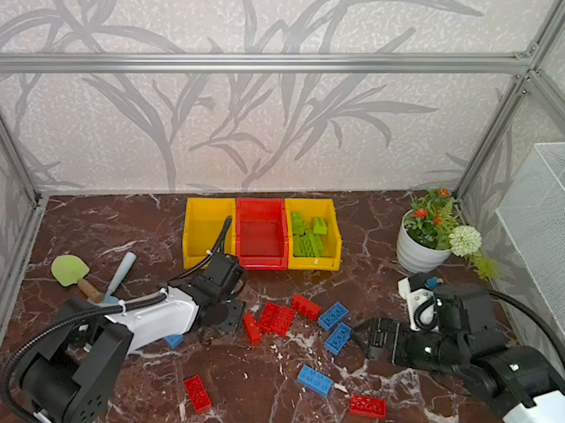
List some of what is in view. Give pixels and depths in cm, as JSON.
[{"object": "red lego", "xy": [302, 304], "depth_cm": 98.6}, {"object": "blue lego", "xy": [314, 380], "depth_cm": 88.6}, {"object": "red lego", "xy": [195, 387], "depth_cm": 87.3}, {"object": "blue lego", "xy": [328, 319], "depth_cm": 96.6}, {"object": "blue lego", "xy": [337, 341], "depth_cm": 93.4}, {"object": "red lego", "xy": [275, 318], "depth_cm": 96.8}]
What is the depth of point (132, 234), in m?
1.150
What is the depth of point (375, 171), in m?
1.231
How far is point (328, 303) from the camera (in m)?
0.991
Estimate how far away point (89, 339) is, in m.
0.544
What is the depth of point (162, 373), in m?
0.910
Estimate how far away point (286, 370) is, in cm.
91.5
